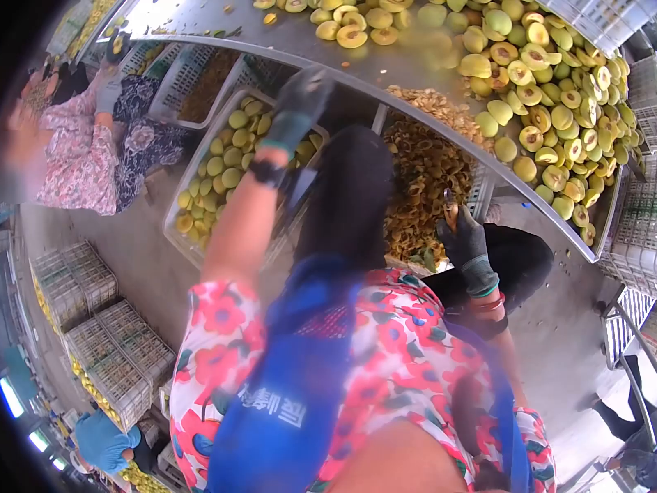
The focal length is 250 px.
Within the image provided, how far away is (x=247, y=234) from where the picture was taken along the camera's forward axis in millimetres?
331

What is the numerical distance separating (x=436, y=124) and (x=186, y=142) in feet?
2.67

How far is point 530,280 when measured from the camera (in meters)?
0.39

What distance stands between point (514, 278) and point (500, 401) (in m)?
0.33

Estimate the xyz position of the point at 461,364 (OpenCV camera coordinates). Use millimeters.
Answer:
(153, 141, 244)

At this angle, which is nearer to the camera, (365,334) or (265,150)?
(365,334)

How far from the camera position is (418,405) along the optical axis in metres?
0.18

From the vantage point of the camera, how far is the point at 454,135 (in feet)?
1.30

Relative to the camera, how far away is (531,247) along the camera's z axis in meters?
0.43

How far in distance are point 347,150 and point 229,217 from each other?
205 millimetres

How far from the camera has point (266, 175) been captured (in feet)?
1.07

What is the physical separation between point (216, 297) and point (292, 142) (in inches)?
8.94

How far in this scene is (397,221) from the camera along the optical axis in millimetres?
734

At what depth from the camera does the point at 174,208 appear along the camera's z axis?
28.14 inches

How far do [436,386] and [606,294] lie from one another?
1.38 metres

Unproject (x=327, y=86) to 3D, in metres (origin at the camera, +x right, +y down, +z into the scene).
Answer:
(-0.010, -0.239, 0.326)

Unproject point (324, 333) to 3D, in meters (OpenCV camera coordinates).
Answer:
(-0.005, 0.088, 0.248)

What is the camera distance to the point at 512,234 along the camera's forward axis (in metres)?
0.49

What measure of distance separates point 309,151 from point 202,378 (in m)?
0.57
